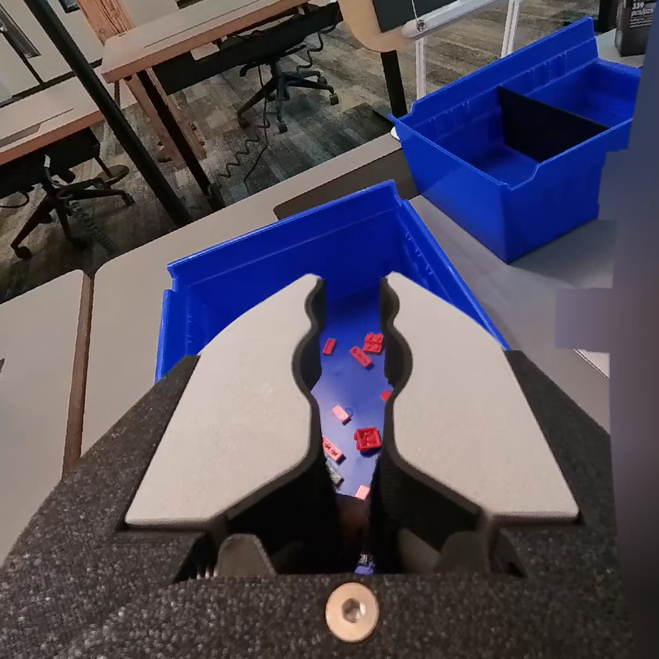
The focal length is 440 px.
The 3D distance between point (367, 130) and the blue bin at (285, 262) comes to 215.2 cm.
In this image, the depth of point (308, 324) is roughly 10.4 cm.
Relative to the camera, the blue bin at (285, 262) sits at a depth of 40.4 cm.
